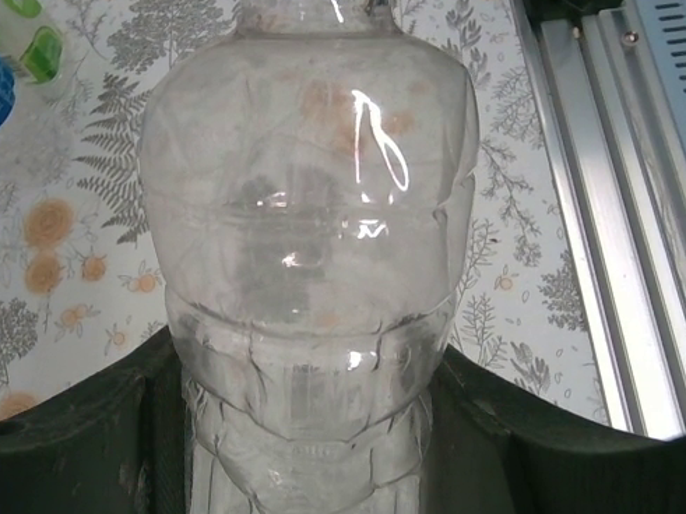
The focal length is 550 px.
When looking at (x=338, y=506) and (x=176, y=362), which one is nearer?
(x=338, y=506)

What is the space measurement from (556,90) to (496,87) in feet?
0.141

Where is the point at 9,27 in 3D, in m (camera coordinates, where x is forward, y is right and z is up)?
(0.362, -0.233, 0.161)

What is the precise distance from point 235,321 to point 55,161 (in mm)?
407

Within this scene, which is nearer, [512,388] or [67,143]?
[512,388]

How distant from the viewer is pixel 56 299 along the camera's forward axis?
0.378 m

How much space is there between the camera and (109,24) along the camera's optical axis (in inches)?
18.16

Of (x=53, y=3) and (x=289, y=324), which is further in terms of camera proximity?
(x=53, y=3)

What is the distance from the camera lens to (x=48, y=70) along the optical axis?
40.7 centimetres

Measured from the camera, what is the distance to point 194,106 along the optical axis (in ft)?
0.252

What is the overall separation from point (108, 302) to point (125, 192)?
8.7cm

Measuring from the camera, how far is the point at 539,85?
1.368ft

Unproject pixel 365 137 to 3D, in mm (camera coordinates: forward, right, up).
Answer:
(74, 3, 16)

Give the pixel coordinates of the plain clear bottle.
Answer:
[310,203]

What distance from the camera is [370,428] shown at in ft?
0.278

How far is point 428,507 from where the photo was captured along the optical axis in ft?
0.368

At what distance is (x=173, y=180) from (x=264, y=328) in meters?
0.026

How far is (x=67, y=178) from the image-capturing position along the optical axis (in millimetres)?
412

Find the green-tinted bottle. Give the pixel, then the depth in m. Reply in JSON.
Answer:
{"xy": [3, 10], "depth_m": 0.355}
